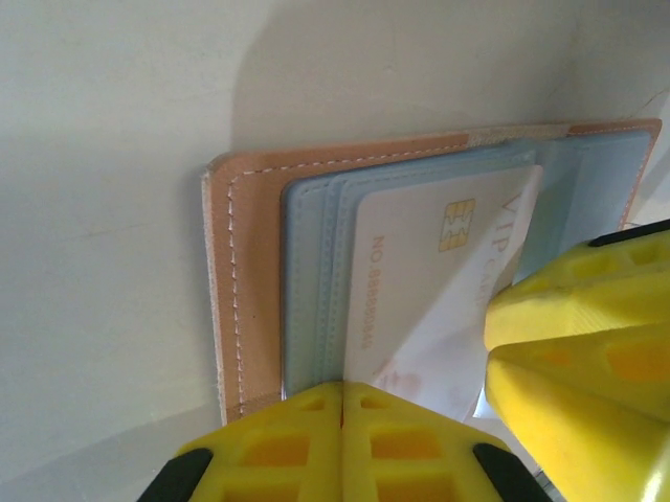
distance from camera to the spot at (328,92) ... 7 cm
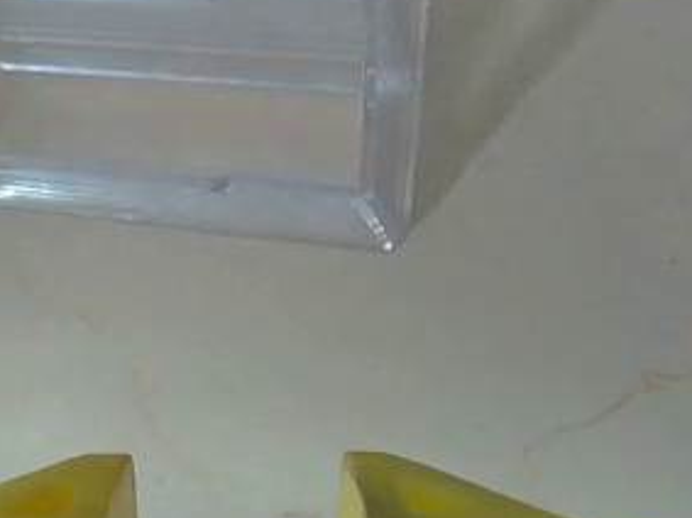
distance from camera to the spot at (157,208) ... 21 cm
